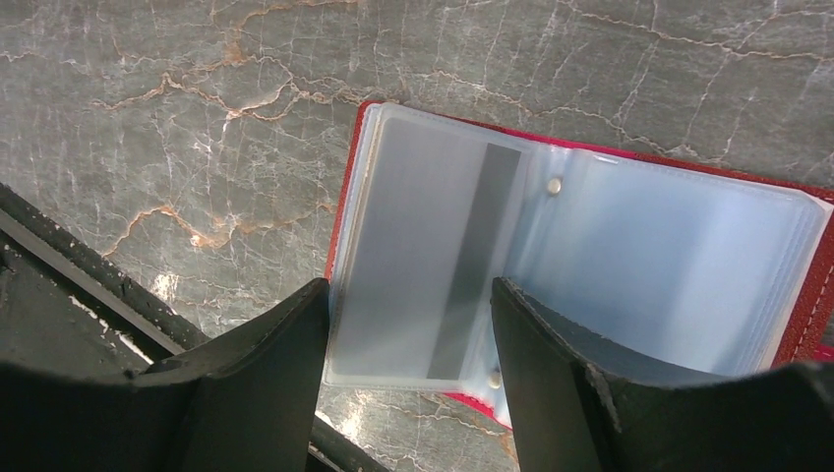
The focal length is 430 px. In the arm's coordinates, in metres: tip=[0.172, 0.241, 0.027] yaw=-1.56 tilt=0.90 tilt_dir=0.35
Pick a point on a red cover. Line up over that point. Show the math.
Red cover: at (801, 346)
Spot straight below the gripper: (411, 286)
Offset right in the image ≈ 0.112 m
Offset up in the image ≈ -0.011 m
Image right, in the arm's axes = (cos(yaw), sin(yaw)) = (cos(-1.56), sin(-1.56)) = (0.011, -1.000)
Image up, in the arm's axes = (-sin(yaw), cos(yaw)) = (1.000, 0.011)
Move = offset right · image right + offset up · image up = 0.112 · (0.011, -1.000) + (-0.011) · (1.000, 0.011) = (-0.010, -0.112) m
Target = tip + move = (0.172, 0.241) + (-0.010, -0.112) = (0.162, 0.129) m
Length of the move = √((-0.010)² + (-0.112)²) = 0.112 m
Lined up already (within 0.02 m)? 0.112 ≥ 0.02, so no
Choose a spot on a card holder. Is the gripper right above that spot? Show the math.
Card holder: at (661, 251)
Spot straight below the gripper: (411, 286)
Offset right in the image ≈ 0.078 m
Offset up in the image ≈ 0.014 m
Image right, in the arm's axes = (cos(yaw), sin(yaw)) = (cos(-1.56), sin(-1.56)) = (0.011, -1.000)
Image up, in the arm's axes = (-sin(yaw), cos(yaw)) = (1.000, 0.011)
Move = offset right · image right + offset up · image up = 0.078 · (0.011, -1.000) + 0.014 · (1.000, 0.011) = (0.015, -0.078) m
Target = tip + move = (0.172, 0.241) + (0.015, -0.078) = (0.187, 0.163) m
Length of the move = √(0.015² + (-0.078)²) = 0.079 m
Lined up (within 0.02 m)? 0.079 ≥ 0.02, so no
